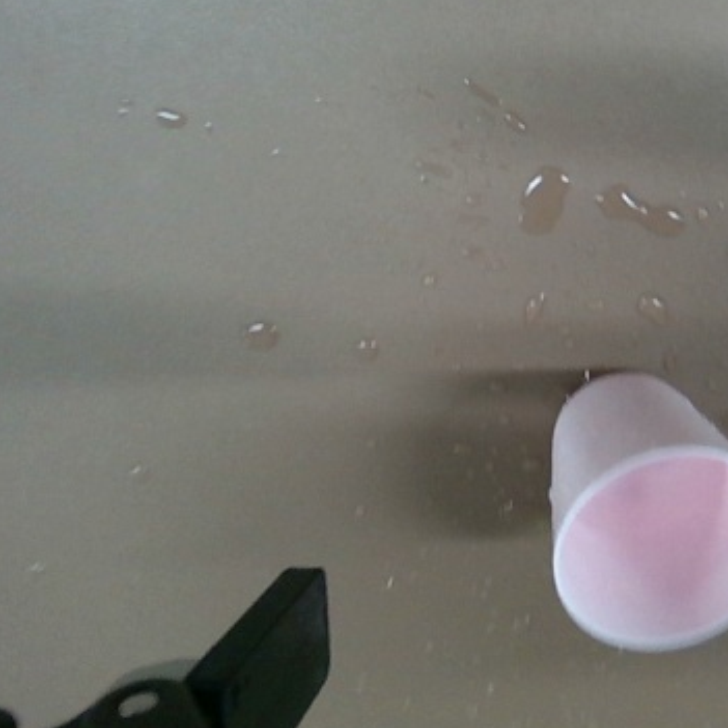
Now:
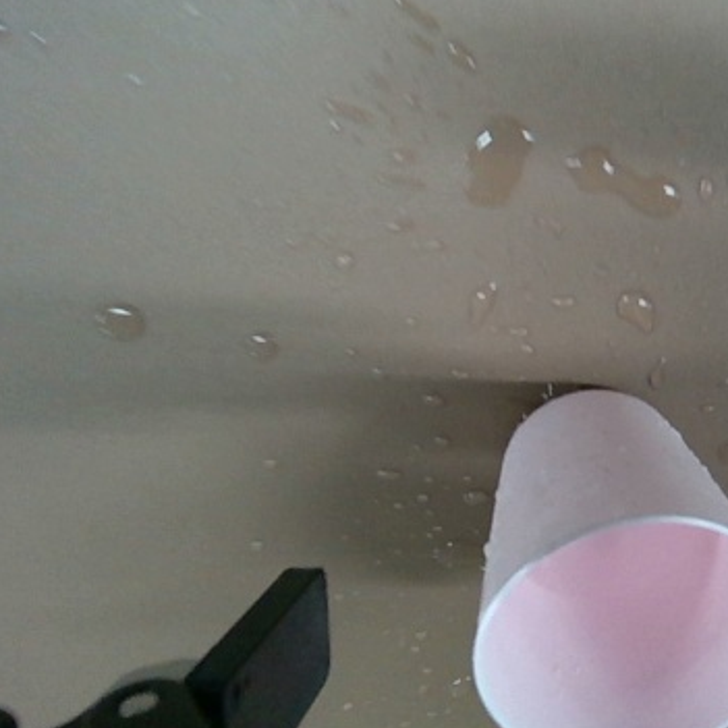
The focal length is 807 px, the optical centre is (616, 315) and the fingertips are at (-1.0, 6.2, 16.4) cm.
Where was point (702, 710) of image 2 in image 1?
[719, 603]
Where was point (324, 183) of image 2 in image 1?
[414, 222]
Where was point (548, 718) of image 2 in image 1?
[606, 614]
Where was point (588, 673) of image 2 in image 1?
[630, 586]
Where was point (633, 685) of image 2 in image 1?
[666, 592]
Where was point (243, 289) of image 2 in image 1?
[354, 306]
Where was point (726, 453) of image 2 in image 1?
out of view
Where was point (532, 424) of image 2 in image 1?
[575, 402]
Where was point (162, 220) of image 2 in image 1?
[294, 256]
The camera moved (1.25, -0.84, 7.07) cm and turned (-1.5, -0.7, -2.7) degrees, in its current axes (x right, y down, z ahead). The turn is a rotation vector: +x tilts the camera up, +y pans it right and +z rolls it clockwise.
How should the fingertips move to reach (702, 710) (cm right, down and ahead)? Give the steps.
Match in image 1: (719, 603)
Lens distortion: small
Without the rotation = (719, 603) rotated by (1.5, 0.7, 2.7) degrees = (715, 585)
Shift in y = 585 - 710 = -125 px
Pixels from centre = 585 - 315 = 270 px
Depth = (focal length * move down - pixels from centre * move ahead) / shift = (807 * (-0.84) - 270 * 7.07) / (-125) = (-677.88 - 1908.9) / (-125) = -2586.78 / (-125) = 20.7 cm
Right of the camera = (x - centre x) * depth / focal length = (702 - 616) * 20.7 / 807 = 2.2 cm
Down from the camera = (y - centre y) * depth / focal length = (710 - 315) * 20.7 / 807 = 10.1 cm
From the fingertips = (right, down, depth) - fingertips = (2.2, 10.1, 20.7) - (-1.0, 6.2, 16.4) = (3.2, 3.9, 4.3) cm
Between the fingers? no
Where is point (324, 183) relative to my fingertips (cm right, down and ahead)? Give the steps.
Match in image 1: (414, 222)
Lens distortion: small
Without the rotation = (414, 222) rotated by (1.5, 0.7, 2.7) degrees = (429, 192)
Shift in x = 429 - 324 = 105 px
Pixels from centre = 429 - 616 = -187 px
Depth = (focal length * move right - pixels from centre * move ahead) / shift = (807 * 1.25 - (-187) * 7.07) / 105 = (1008.75 - (-1322.09)) / 105 = 2330.84 / 105 = 22.2 cm
Right of the camera = (x - centre x) * depth / focal length = (324 - 616) * 22.2 / 807 = -8.0 cm
Down from the camera = (y - centre y) * depth / focal length = (183 - 315) * 22.2 / 807 = -3.6 cm
From the fingertips = (right, down, depth) - fingertips = (-8.0, -3.6, 22.2) - (-1.0, 6.2, 16.4) = (-7.0, -9.8, 5.8) cm
Between the fingers? no
